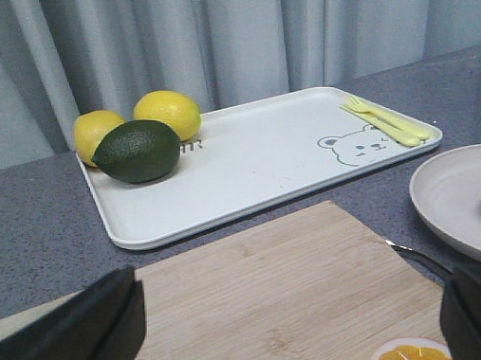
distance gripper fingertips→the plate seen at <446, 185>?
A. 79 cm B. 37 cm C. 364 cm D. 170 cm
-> B
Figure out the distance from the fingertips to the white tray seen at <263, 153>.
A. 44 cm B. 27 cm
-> A
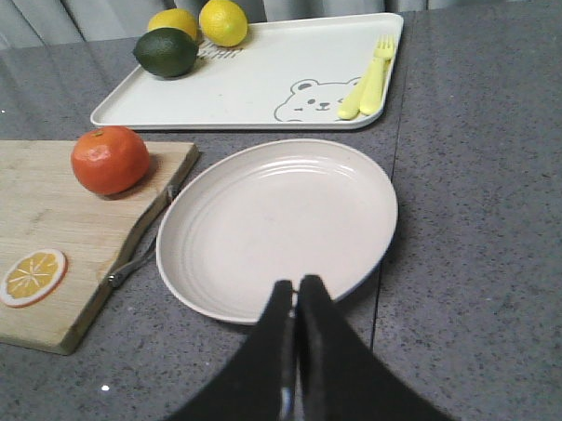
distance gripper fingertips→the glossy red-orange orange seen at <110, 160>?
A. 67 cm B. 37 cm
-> B
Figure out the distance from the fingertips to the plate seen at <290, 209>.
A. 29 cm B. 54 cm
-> A
